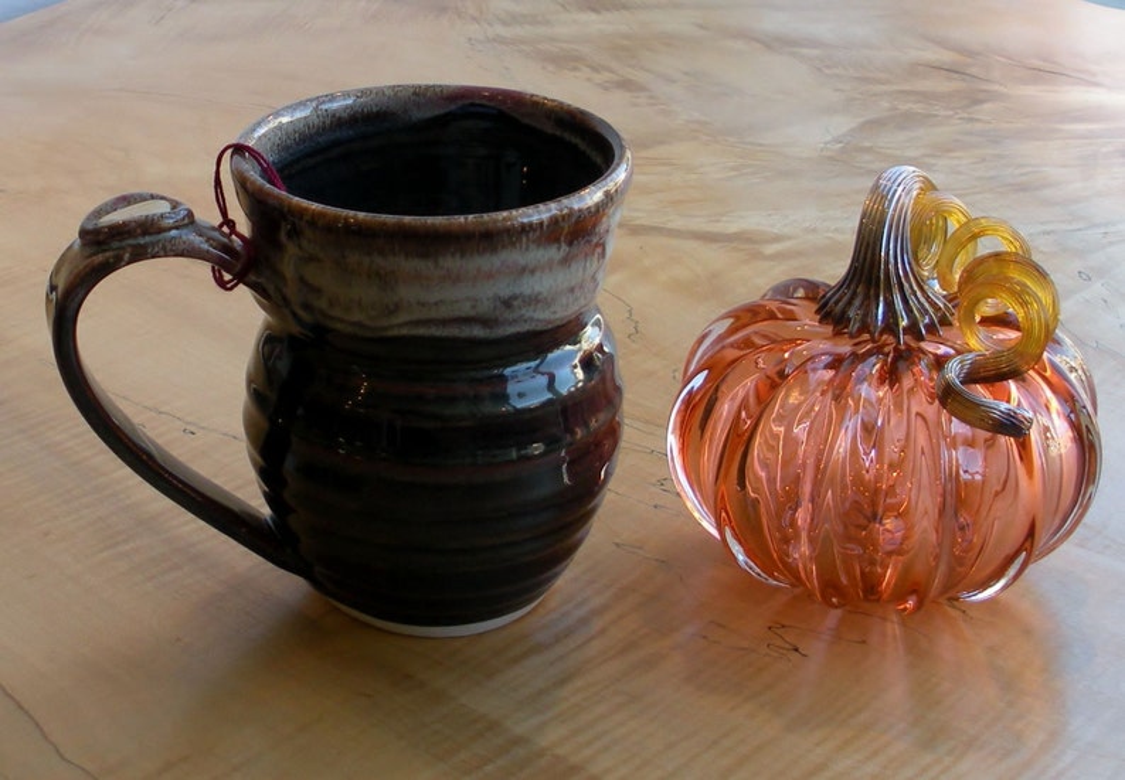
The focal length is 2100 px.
(1) Please determine how far apart the orange glass pumpkin at (x=893, y=416) and the mug handle at (x=64, y=303) are.
Options: 5 inches | 8 inches
Solution: 8 inches
(2) What width must the gripper clear to close on the orange glass pumpkin at (x=893, y=416)?
Options: 2 inches | 4 inches | 1 inch | 3 inches
Solution: 4 inches
(3) From the image, estimate how long the mug handle at (x=64, y=303) really is.
Options: 15 inches | 4 inches | 9 inches | 6 inches
Solution: 4 inches
(4) How far is the ceramic mug at (x=400, y=344) from where the picture was taken?
Options: 33 inches | 19 inches
Solution: 19 inches
